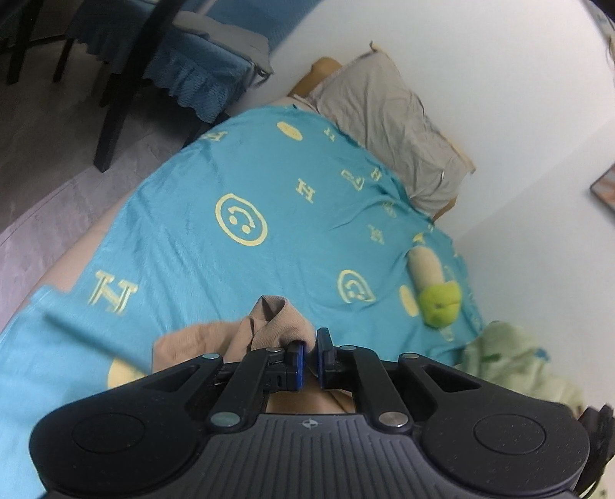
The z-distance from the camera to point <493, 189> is 1187 millimeters.
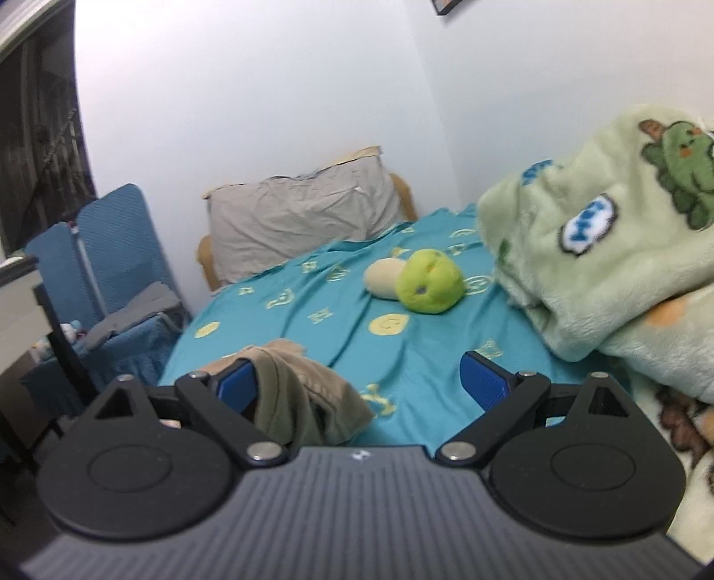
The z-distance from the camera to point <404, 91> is 1263 millimeters.
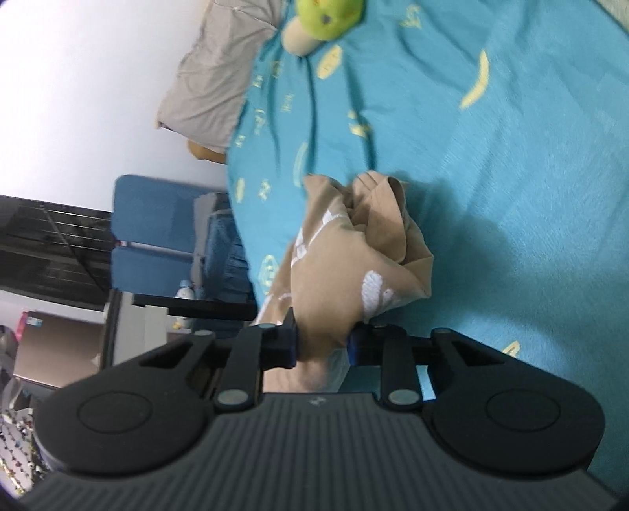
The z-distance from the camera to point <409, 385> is 61 millimeters.
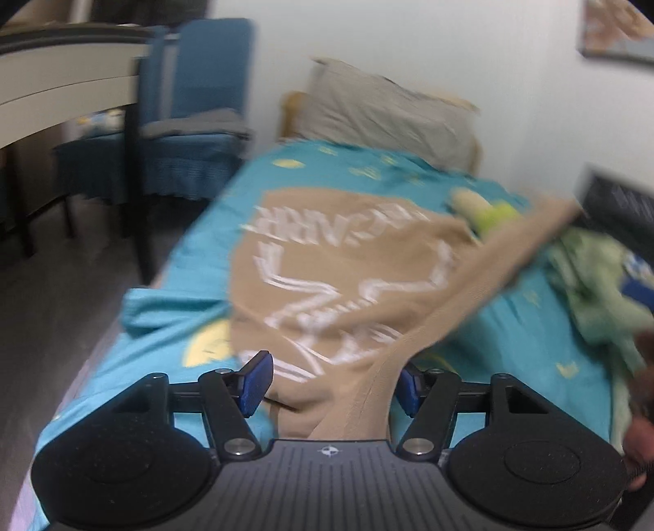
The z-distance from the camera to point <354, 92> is 941 millimeters.
